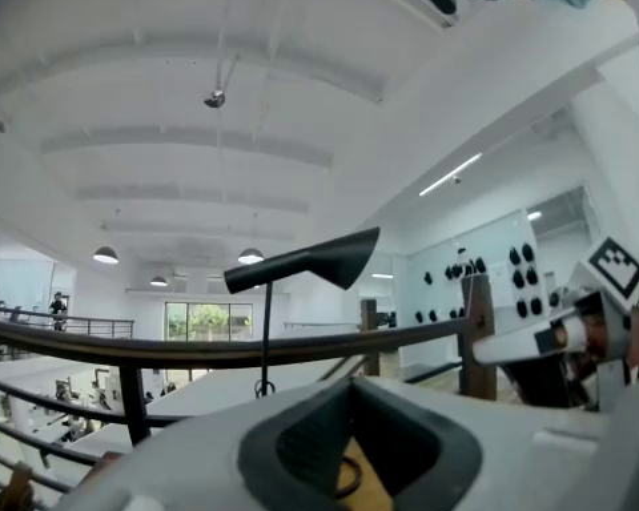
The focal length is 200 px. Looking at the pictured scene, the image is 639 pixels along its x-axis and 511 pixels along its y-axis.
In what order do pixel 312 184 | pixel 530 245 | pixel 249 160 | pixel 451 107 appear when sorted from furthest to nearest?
pixel 312 184 > pixel 249 160 > pixel 530 245 > pixel 451 107

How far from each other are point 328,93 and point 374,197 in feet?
5.551

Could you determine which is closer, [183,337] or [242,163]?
[242,163]

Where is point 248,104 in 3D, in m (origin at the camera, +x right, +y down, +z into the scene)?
(-1.086, -2.241, 2.627)

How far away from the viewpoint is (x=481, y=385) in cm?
92.8

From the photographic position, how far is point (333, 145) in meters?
3.498

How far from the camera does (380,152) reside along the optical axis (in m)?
2.367

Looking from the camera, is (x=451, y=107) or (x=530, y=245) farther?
(x=530, y=245)

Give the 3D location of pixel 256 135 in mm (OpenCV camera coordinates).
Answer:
(-1096, -2052, 3193)

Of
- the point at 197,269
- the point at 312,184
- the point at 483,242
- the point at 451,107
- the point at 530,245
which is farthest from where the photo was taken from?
the point at 197,269

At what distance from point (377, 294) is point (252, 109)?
4.368m

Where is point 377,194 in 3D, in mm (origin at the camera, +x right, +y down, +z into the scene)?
(681, -741, 2331)

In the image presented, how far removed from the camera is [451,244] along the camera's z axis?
3.587 m

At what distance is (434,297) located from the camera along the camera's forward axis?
3860mm

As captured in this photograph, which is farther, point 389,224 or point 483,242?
point 389,224

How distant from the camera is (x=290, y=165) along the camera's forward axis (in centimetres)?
386.8

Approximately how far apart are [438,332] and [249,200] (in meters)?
4.824

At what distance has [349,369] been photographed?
7.291 ft

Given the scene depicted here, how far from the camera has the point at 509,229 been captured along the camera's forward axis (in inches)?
97.26

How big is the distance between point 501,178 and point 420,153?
228.5cm

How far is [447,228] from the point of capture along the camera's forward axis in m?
3.618

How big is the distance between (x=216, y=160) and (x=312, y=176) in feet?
6.267

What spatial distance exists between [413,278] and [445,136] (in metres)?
3.719
